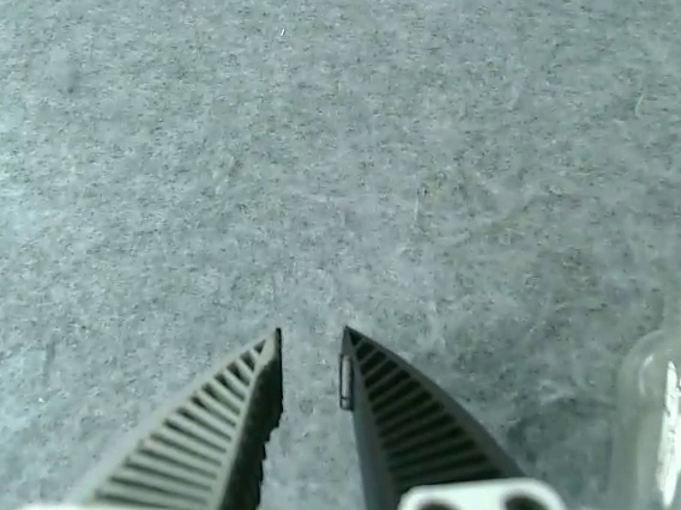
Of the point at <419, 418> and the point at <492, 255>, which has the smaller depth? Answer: point at <419, 418>
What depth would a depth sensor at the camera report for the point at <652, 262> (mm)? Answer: 195
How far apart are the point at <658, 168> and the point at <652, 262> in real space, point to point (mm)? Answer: 40
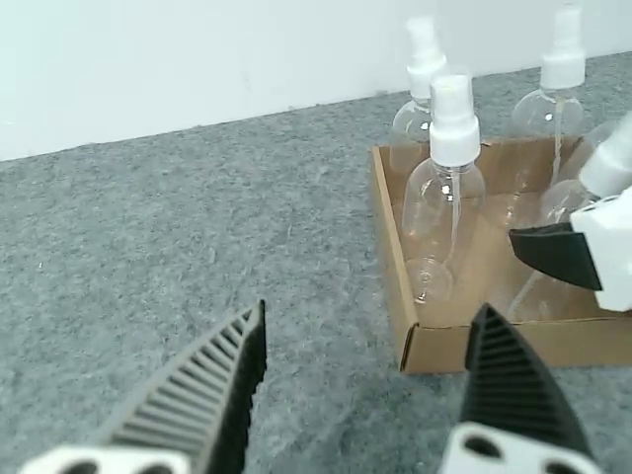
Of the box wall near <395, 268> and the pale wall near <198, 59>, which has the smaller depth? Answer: box wall
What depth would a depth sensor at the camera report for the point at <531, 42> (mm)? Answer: 568
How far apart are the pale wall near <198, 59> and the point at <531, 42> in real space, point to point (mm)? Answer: 415
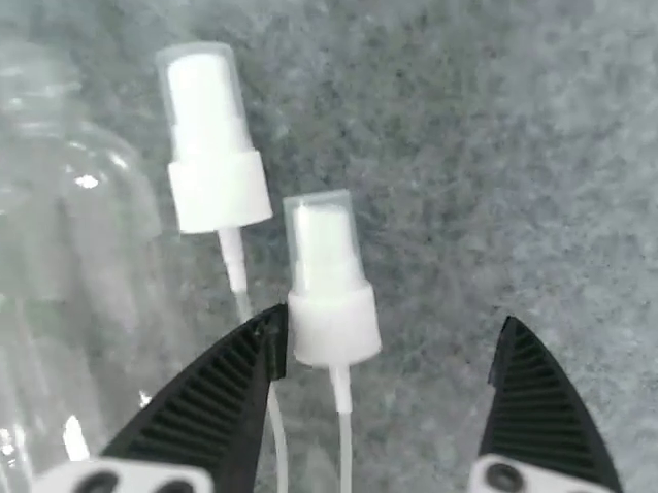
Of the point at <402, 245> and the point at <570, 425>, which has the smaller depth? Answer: point at <570, 425>
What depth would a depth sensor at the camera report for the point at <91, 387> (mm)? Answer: 143
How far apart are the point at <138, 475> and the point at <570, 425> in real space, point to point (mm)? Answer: 76
